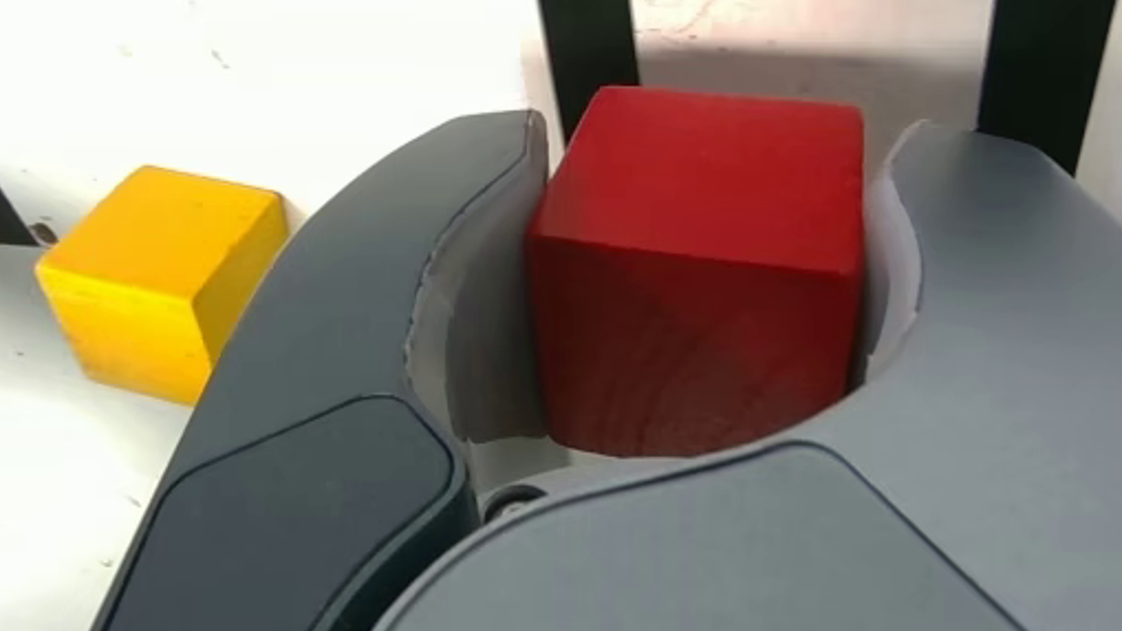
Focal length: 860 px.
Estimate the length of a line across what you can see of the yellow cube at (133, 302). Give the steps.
Physical size ≈ 5.6 cm
Edges: (91, 378), (203, 178)
Apparent size = √((203 - 91)² + (378 - 178)²) = 229 px
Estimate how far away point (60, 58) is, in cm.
20.6
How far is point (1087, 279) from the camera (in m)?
0.076
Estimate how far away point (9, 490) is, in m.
0.373
